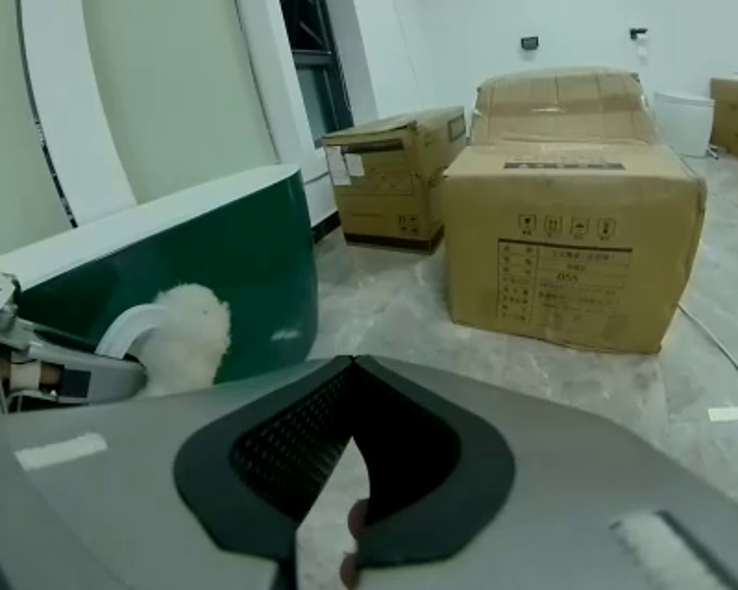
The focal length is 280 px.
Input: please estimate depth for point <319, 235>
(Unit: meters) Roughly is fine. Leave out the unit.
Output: 1.45
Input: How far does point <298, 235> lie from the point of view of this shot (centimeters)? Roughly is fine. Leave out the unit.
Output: 63
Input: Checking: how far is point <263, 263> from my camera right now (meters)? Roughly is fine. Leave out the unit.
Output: 0.53
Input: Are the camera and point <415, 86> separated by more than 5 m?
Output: No.
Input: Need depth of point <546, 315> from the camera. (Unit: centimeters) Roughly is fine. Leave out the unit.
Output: 62
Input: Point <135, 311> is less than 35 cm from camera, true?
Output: Yes.
